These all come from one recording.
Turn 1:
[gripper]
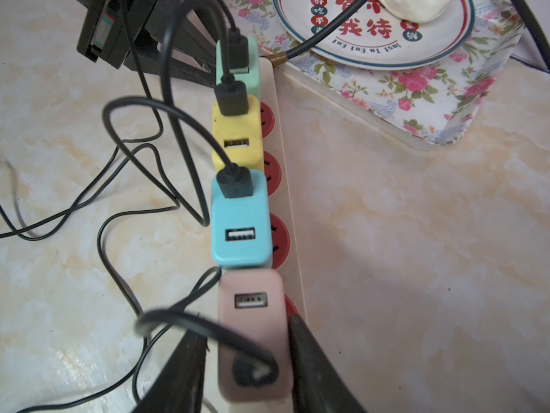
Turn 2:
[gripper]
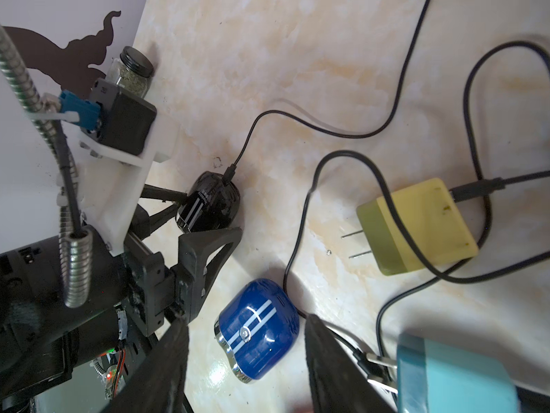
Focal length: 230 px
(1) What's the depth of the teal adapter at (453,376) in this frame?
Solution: Around 13.0cm
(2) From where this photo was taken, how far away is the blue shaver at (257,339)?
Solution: Around 17.8cm
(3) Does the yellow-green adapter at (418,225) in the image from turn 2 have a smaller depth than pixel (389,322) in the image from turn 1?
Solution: Yes
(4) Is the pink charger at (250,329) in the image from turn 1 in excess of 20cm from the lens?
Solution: No
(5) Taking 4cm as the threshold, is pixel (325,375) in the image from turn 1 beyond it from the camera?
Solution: Yes
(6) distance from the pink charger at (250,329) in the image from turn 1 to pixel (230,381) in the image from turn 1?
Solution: Around 1.6cm
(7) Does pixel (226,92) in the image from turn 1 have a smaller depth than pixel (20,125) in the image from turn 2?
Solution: Yes
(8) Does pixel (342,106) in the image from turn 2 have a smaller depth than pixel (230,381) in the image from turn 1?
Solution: No
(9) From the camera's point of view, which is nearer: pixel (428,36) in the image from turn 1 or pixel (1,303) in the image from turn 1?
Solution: Pixel (1,303) in the image from turn 1
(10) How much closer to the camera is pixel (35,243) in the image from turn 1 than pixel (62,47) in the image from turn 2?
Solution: 18.0cm
